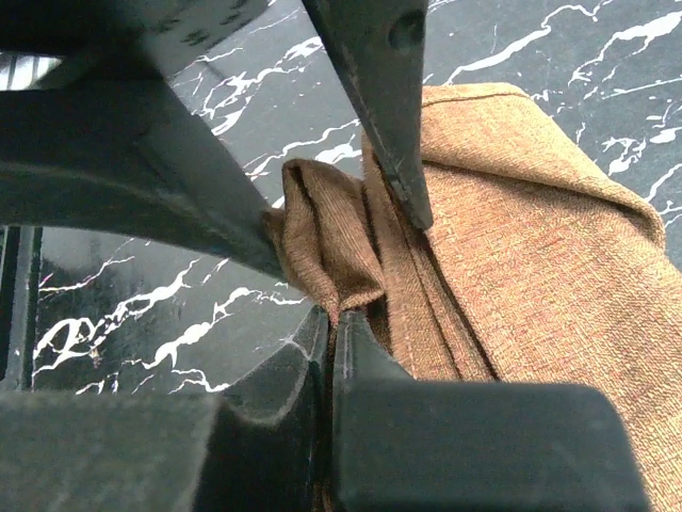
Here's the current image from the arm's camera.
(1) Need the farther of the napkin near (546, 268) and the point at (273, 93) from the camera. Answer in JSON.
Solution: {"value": "point at (273, 93)"}
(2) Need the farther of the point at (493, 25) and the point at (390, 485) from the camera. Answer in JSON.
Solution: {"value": "point at (493, 25)"}
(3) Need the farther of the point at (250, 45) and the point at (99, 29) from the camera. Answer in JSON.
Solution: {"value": "point at (250, 45)"}
